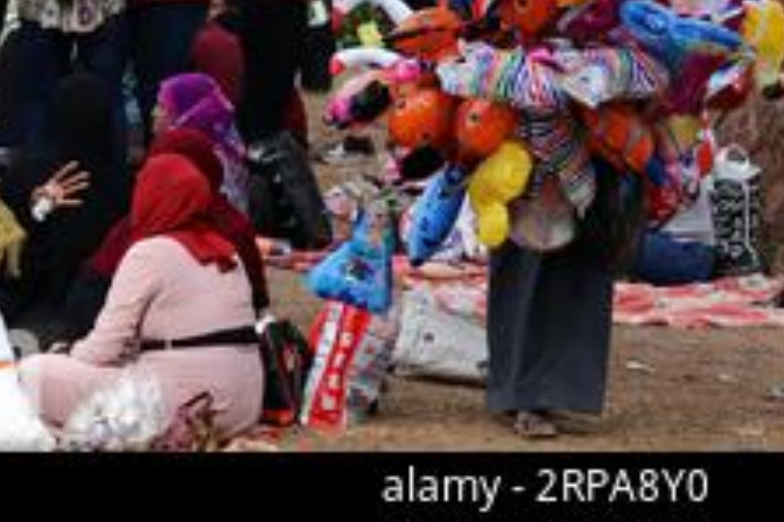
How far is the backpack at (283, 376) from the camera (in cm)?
1010.5
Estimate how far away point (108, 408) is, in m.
9.453
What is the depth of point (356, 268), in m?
10.344
